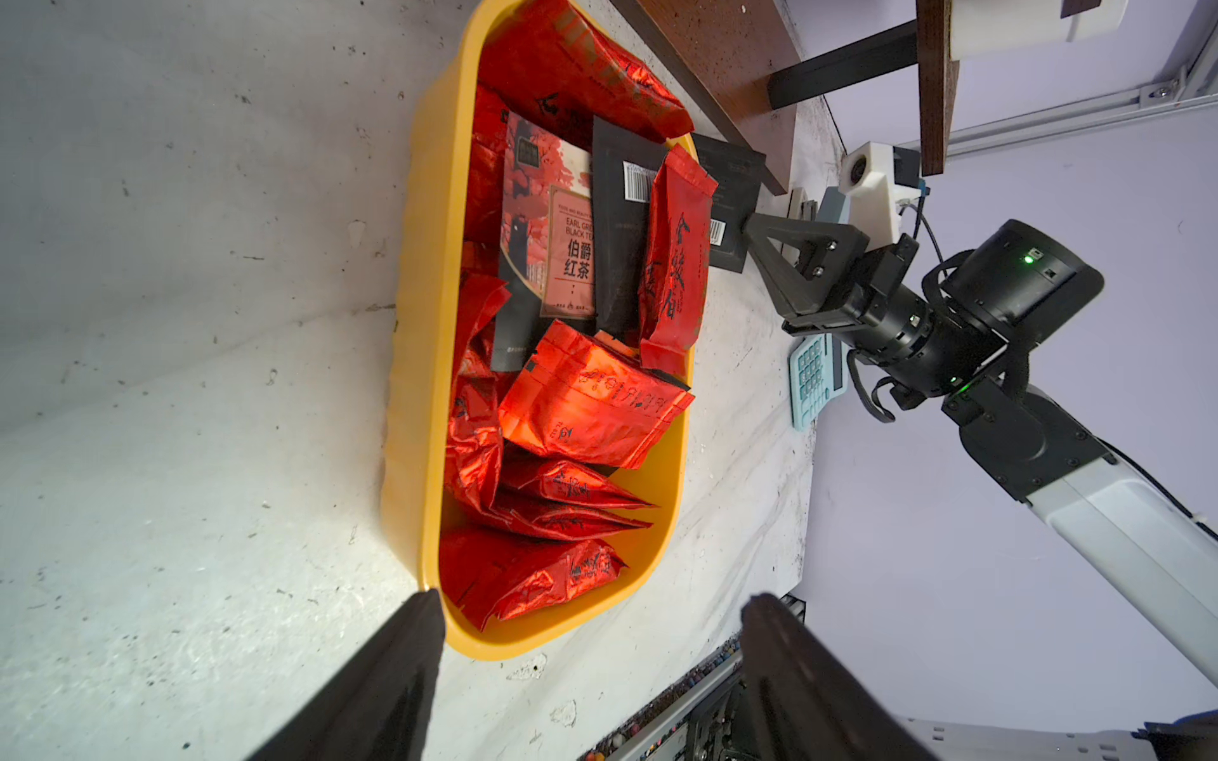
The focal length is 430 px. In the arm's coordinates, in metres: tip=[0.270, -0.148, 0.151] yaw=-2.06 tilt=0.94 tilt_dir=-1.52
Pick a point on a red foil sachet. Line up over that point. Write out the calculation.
Red foil sachet: pixel (679, 233)
Going straight down, the gripper lands at: (438, 534)
Error right in the picture ≈ 0.120 m
Error up in the picture ≈ 0.111 m
Picture right, in the arm's axes = (cos(yaw), sin(yaw)) = (cos(-2.06), sin(-2.06)) = (-0.470, -0.883)
Picture up, in the arm's axes = (-sin(yaw), cos(yaw)) = (0.883, -0.470)
Move = error right * picture right + error up * picture up = 0.120 * (-0.470, -0.883) + 0.111 * (0.883, -0.470) = (0.042, -0.158) m
Goal = tip + move = (0.270, -0.148) + (0.042, -0.158) = (0.312, -0.306) m
Length of the move = sqrt(0.042^2 + (-0.158)^2) = 0.163 m
Lined up before moving (within 0.02 m)? 0.163 >= 0.02, so no
